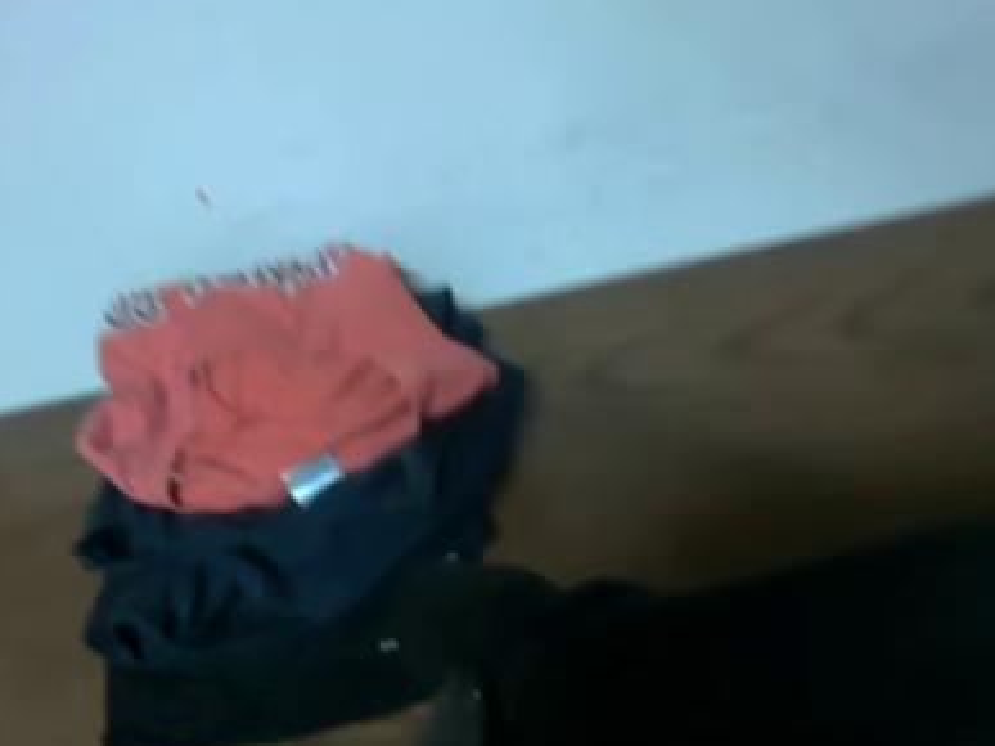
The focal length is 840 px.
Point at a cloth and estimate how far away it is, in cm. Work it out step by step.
Location: (281, 363)
Endpoints: (84, 427), (450, 342)
Apparent size = √((450 − 84)² + (427 − 342)²) = 376 px
Actual size ≈ 23.7 cm
Distance = focal length × actual size / apparent size = 840 × 23.7 / 376 = 52.9 cm
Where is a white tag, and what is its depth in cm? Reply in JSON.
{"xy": [309, 477], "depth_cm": 50.5}
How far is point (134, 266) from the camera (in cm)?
65.9
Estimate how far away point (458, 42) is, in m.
0.546
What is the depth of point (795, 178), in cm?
66.1
